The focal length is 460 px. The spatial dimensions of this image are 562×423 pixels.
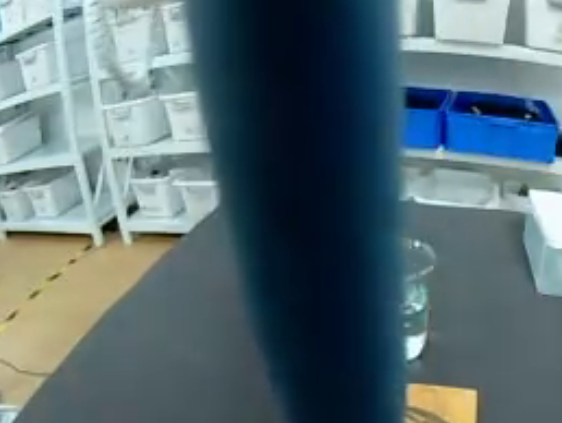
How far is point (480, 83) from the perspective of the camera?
202.2cm

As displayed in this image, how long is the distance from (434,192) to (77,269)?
1.866 metres

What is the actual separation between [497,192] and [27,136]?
9.632 ft

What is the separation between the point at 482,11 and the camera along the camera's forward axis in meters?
1.368

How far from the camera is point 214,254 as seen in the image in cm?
55.8

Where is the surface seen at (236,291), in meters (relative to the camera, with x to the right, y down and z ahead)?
(-0.047, 0.081, 0.474)

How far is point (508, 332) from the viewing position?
1.159ft

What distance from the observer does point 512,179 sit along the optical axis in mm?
1978

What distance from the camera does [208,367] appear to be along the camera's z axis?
14.52 inches

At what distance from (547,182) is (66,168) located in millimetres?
2915

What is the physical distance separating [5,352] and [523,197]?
2.452 m

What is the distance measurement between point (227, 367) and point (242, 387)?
2.9 cm

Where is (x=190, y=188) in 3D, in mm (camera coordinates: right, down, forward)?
(-435, -121, 2195)

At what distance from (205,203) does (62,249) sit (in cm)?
110.5

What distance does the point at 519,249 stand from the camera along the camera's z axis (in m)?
0.485

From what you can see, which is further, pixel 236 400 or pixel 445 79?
pixel 445 79

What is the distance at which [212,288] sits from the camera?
19.03 inches

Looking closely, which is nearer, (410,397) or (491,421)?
(410,397)

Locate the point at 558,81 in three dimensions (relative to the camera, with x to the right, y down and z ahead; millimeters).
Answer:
(1238, -687, 1836)

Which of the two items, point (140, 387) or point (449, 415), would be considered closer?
point (449, 415)

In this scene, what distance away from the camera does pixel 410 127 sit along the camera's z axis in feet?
5.368

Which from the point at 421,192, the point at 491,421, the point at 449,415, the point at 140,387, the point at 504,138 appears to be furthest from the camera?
the point at 421,192

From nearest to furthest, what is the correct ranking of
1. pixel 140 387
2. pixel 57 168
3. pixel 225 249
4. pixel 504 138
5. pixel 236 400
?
pixel 236 400, pixel 140 387, pixel 225 249, pixel 504 138, pixel 57 168
